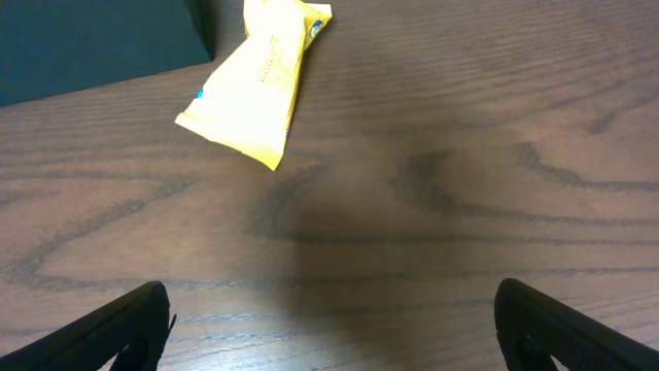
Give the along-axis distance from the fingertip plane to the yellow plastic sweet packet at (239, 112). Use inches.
~5.2 inches.
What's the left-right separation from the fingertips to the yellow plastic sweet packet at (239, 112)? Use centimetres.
5.4 centimetres left.
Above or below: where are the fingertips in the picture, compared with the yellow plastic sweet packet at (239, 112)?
Below.
